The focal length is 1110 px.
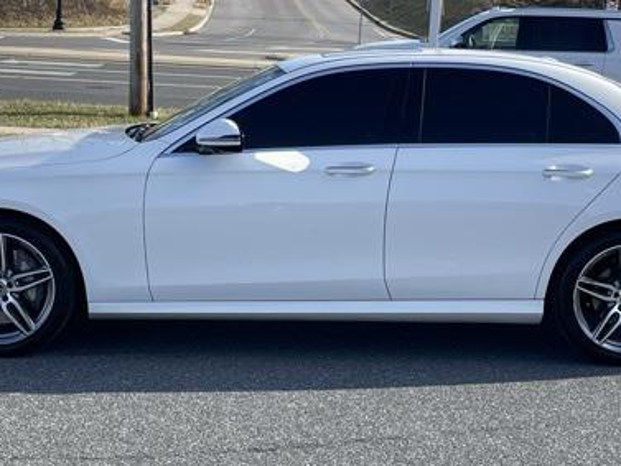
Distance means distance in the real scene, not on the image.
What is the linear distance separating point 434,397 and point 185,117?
6.44 ft

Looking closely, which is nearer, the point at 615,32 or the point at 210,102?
the point at 210,102

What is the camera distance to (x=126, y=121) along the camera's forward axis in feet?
48.3

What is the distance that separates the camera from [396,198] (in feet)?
18.0

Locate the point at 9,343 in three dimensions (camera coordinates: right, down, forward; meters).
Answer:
(-1.50, 0.55, 5.56)

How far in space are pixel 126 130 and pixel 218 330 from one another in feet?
4.04

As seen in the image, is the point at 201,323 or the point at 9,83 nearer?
the point at 201,323

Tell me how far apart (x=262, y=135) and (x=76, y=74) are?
19.4 m

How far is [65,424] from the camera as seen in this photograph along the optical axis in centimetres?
474

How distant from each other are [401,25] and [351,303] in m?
54.3

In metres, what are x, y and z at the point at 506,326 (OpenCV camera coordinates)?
(1.15, 0.55, 6.51)

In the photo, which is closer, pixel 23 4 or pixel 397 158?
pixel 397 158

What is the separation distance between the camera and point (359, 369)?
5603 millimetres

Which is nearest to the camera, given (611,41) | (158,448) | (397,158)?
(158,448)

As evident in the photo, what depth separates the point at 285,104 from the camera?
5.67 metres

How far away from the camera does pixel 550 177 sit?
18.2 ft

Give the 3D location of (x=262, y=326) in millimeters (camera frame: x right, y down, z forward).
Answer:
(-274, 539, 6383)

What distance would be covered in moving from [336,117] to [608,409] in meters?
1.96

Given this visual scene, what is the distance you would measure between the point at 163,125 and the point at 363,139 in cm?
108

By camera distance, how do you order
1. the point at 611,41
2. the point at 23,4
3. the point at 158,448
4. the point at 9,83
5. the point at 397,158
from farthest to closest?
the point at 23,4
the point at 9,83
the point at 611,41
the point at 397,158
the point at 158,448

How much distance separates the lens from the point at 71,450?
4.45m

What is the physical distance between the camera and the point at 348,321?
6.11m

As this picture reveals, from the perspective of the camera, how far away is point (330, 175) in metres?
5.52
